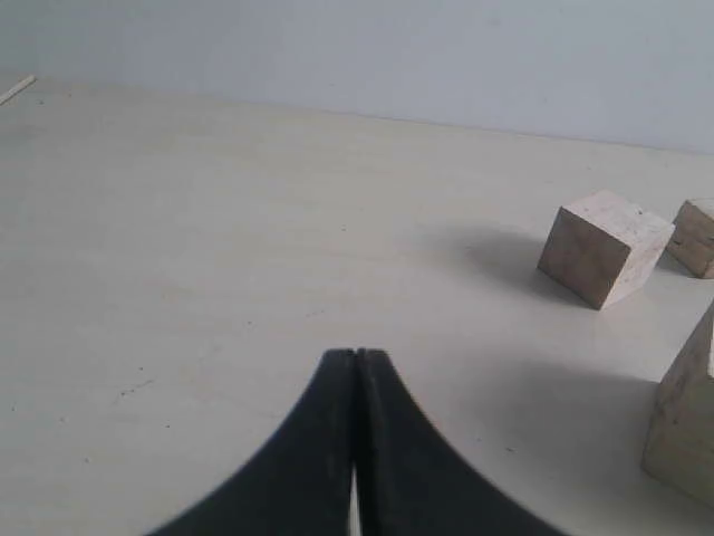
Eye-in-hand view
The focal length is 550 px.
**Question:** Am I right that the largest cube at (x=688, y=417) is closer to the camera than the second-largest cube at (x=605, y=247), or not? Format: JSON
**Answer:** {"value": true}

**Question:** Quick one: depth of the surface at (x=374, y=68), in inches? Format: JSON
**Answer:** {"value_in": 25.0}

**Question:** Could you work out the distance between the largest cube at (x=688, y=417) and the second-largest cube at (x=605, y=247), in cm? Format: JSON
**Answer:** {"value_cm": 14.0}

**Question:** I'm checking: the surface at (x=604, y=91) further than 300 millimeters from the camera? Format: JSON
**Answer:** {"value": true}

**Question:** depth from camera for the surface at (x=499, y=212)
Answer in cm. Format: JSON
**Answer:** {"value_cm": 51.1}

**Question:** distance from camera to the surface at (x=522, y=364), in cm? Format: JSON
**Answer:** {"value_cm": 35.5}

